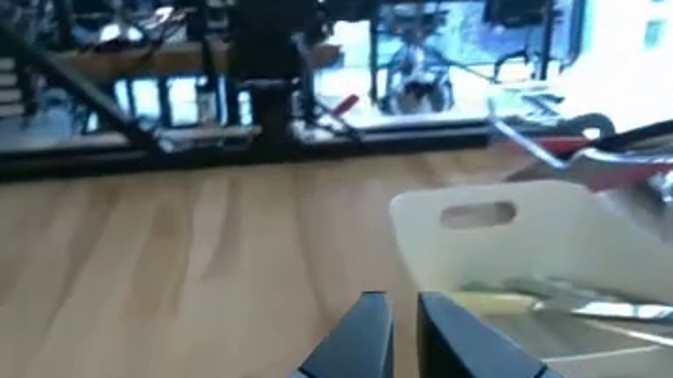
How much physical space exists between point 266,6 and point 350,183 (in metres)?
0.21

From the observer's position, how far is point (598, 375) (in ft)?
0.81

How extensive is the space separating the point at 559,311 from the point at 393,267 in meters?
0.18

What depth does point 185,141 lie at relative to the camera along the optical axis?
30.46 inches

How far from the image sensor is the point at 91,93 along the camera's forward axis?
705 mm

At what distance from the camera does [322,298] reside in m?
0.45

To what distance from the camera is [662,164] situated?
44.6 cm

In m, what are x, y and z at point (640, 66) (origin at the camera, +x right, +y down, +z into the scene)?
(2.145, -0.861, 4.288)

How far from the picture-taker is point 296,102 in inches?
29.62

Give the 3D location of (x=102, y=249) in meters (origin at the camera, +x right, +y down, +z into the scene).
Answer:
(-0.207, 0.054, 0.546)

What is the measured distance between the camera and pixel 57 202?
2.156 ft

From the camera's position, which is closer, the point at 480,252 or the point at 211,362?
the point at 211,362

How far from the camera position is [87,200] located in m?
0.66

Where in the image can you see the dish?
(581, 294)

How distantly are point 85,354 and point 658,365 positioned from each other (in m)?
0.33

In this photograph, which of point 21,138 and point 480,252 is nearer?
point 480,252

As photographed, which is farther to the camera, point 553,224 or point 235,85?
point 235,85

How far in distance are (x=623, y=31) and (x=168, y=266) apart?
4.52m
